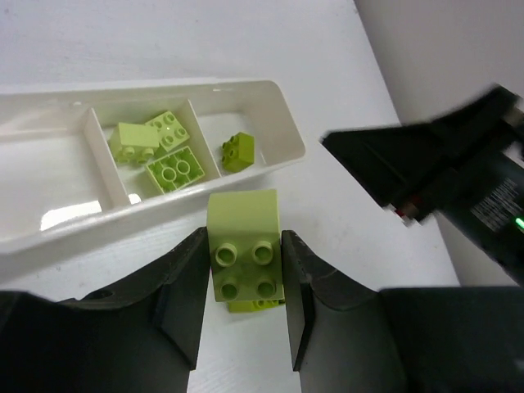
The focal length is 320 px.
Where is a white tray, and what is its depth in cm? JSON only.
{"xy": [64, 187], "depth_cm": 24.6}
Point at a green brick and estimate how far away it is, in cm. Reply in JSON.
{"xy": [242, 219], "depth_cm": 13.8}
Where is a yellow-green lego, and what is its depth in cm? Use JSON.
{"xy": [239, 149], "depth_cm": 32.5}
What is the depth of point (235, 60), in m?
0.408
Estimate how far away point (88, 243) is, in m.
0.249
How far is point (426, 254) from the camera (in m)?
0.575
